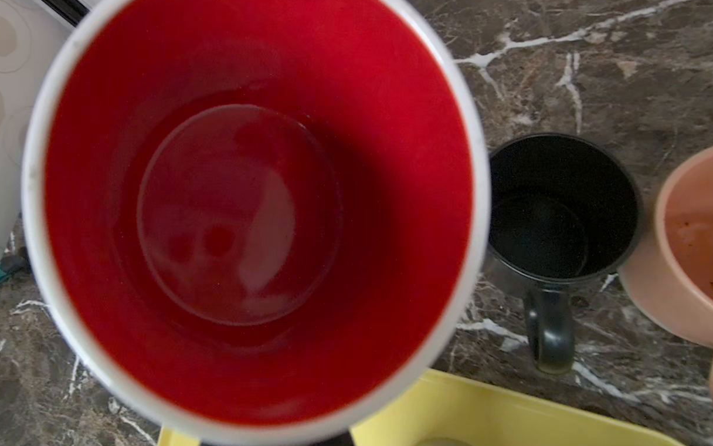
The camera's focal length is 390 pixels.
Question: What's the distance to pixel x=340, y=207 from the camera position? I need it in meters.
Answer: 0.135

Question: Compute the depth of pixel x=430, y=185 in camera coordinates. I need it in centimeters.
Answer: 9.4

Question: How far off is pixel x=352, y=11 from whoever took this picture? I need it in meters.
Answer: 0.081

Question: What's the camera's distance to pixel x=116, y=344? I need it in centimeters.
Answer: 6.2

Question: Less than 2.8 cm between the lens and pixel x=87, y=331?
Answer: No

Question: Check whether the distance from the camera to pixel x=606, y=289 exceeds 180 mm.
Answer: Yes

